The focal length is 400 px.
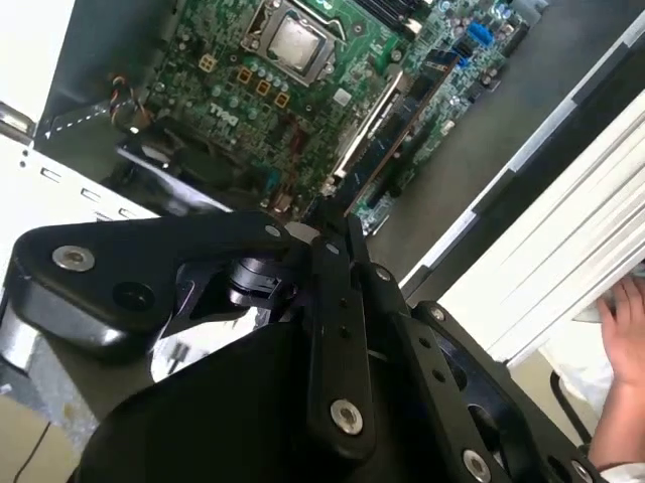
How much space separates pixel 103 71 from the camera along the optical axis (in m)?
0.261

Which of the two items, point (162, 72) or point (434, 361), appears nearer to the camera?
point (434, 361)

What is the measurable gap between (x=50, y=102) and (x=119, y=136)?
0.073 metres

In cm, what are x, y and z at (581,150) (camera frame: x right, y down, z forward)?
(14.3, -5.0, 21.7)

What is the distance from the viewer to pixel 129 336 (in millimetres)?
63

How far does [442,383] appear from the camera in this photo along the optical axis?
0.079 m

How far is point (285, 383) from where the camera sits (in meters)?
0.073

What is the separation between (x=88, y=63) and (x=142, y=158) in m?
0.067

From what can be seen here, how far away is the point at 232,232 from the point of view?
99 mm

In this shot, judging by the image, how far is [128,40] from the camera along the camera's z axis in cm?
27.4

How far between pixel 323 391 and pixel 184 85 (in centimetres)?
34.5

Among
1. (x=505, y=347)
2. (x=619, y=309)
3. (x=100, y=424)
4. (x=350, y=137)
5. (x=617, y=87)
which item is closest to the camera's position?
(x=100, y=424)

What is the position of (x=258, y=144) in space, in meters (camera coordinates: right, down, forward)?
(-0.059, -0.090, 0.373)

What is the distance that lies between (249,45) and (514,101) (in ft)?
0.706

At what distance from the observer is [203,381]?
65mm

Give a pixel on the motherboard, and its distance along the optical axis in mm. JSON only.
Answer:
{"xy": [233, 91], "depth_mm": 350}

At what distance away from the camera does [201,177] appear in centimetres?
26.6

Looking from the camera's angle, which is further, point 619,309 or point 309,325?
point 619,309
